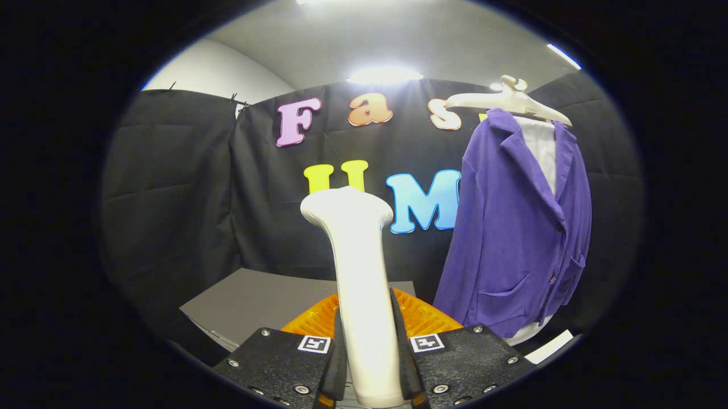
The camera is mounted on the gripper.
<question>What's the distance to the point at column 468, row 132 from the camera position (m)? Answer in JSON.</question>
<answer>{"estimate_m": 0.776}</answer>
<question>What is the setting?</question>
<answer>It is an indoor space enclosed by dark cloth, with bright lights on the ceiling.</answer>
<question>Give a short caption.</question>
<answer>Gripper with white tool near a hanging purple jacket</answer>
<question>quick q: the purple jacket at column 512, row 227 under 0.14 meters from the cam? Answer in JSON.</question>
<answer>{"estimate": false}</answer>
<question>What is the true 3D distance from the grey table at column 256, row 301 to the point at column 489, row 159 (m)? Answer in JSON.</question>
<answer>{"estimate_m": 0.579}</answer>
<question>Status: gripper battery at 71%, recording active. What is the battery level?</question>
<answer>The gripper battery is at 71%.</answer>
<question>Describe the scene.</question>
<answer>A gripper holds a white, long-handled device in front of a dark cloth backdrop decorated with large colourful letters. A purple jacket hangs on a pale hanger to the right. A grey flat surface is visible below.</answer>
